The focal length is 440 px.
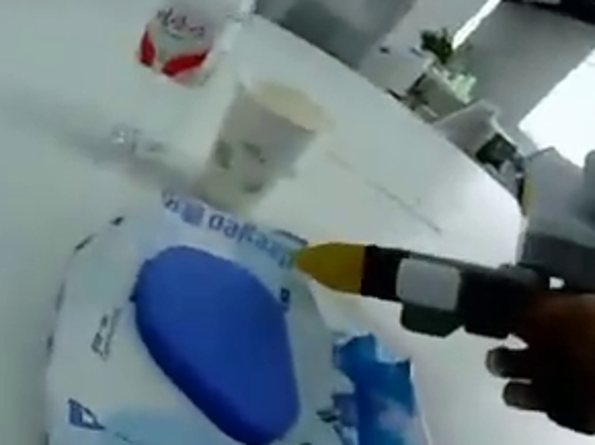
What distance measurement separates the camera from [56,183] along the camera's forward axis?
23.4cm

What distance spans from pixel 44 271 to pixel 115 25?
375mm

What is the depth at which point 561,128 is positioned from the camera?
324.8 centimetres

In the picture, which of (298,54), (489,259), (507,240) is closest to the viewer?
(489,259)

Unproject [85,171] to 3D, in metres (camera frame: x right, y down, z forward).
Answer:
(-0.133, -0.039, 0.253)

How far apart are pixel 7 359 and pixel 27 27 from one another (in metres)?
0.384

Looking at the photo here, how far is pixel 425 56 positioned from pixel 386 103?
264.8cm

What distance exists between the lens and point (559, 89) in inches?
135.50

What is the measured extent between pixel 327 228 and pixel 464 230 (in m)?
0.216

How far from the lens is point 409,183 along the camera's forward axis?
1.560 ft

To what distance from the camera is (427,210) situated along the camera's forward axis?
449 mm

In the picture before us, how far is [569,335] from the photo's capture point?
177 millimetres

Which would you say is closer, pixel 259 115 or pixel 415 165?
pixel 259 115

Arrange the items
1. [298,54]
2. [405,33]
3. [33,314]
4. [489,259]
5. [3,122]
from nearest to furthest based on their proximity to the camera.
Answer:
[33,314], [3,122], [489,259], [298,54], [405,33]

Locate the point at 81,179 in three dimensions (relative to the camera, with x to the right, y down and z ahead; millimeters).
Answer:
(-132, -33, 246)

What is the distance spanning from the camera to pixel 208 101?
1.280 ft

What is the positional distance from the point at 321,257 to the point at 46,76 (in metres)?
0.281

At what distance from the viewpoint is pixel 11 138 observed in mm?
244

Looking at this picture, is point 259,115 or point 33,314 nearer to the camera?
point 33,314

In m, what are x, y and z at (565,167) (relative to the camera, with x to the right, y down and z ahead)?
(0.146, -0.040, 0.211)

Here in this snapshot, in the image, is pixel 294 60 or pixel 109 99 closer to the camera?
pixel 109 99

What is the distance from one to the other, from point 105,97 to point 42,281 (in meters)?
0.194

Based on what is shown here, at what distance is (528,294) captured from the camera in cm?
19.7
